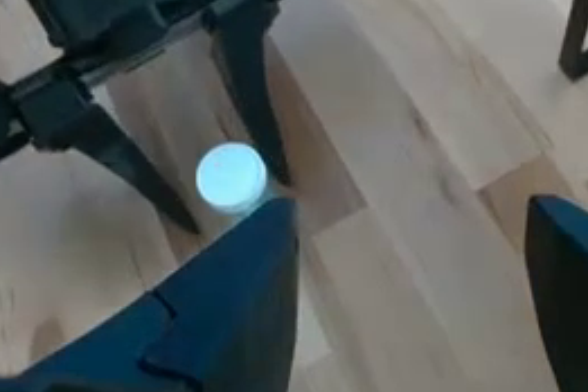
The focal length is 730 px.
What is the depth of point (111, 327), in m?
0.07
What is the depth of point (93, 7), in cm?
27.4
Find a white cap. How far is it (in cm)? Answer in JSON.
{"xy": [233, 176], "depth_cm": 27.9}
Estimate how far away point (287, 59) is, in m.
0.38
